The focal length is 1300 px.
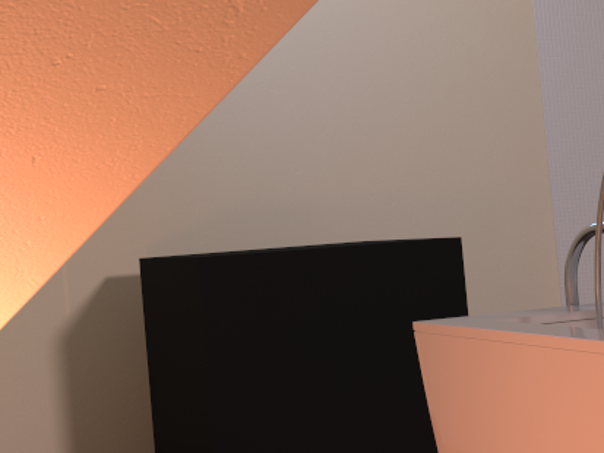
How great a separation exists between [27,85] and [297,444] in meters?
2.90

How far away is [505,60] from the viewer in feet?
18.0

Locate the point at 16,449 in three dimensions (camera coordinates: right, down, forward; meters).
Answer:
(-1.03, 0.81, 4.76)

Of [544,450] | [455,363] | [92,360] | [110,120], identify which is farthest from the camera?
[92,360]

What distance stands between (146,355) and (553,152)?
203 centimetres

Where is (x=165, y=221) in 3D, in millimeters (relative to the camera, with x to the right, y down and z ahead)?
(-517, -21, 4957)

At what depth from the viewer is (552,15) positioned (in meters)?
5.56

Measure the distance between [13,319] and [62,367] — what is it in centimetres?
25

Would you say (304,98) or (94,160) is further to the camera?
(304,98)

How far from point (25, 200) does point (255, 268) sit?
2586 mm

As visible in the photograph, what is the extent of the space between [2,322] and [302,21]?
148 inches

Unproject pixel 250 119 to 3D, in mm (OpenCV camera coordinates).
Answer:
(-200, -423, 5084)

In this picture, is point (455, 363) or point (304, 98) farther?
point (304, 98)

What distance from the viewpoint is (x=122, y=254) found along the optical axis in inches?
193

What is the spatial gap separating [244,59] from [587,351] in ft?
2.51

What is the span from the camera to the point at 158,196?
16.2 feet

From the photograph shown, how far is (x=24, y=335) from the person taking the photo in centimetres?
477

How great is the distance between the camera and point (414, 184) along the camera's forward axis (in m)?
5.31

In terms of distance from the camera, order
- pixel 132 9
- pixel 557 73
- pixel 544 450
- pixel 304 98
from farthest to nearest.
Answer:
1. pixel 557 73
2. pixel 304 98
3. pixel 544 450
4. pixel 132 9

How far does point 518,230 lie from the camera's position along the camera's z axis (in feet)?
17.9

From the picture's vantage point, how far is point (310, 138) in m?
5.17

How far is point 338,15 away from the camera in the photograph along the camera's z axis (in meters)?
5.24
